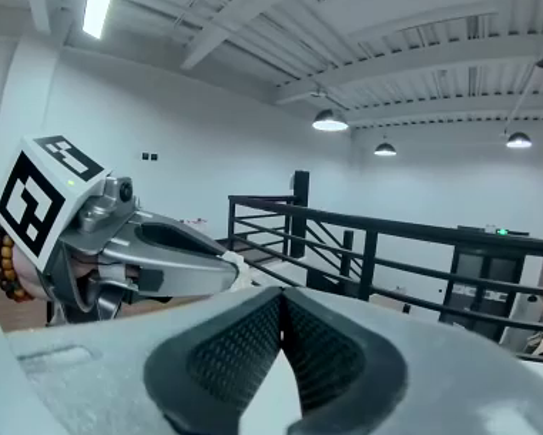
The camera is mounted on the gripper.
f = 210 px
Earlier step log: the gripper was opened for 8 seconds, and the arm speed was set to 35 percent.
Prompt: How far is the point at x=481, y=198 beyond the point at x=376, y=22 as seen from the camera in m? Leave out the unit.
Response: 2.98

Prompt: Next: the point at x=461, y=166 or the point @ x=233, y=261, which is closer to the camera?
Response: point @ x=233, y=261

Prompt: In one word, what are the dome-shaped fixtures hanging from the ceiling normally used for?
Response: Lighting

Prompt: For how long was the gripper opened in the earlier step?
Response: The gripper was opened for 8 seconds.

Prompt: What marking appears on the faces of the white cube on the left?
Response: The cube's faces bear black-and-white square fiducial patterns.

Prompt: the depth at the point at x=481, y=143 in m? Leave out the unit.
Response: 4.06

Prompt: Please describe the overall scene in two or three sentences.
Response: The view shows an indoor space with white walls, an exposed ceiling with beams, and a dark railing crossing the background. A gripper with dark, textured jaws occupies the foreground, and a second grey handheld device is visible on the left beside a person's hand.

